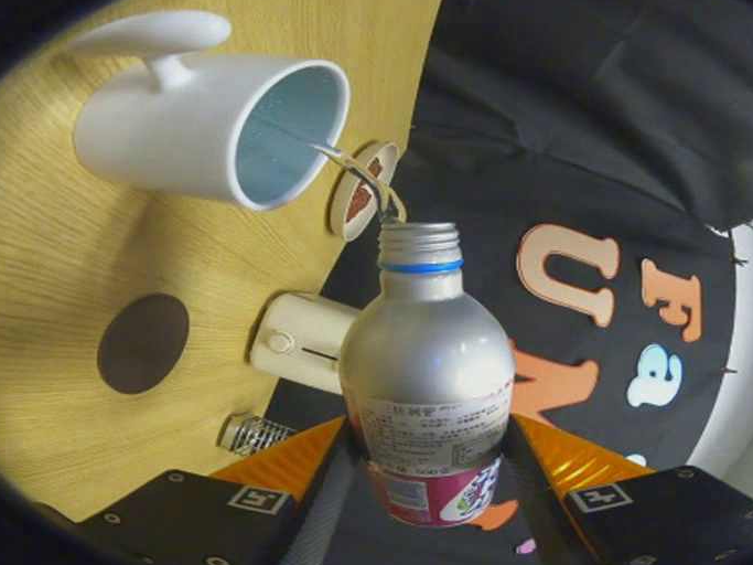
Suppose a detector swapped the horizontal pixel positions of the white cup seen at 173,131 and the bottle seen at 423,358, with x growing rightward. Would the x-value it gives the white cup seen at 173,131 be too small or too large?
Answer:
too large
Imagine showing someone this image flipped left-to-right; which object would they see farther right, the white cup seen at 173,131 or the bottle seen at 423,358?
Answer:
the white cup
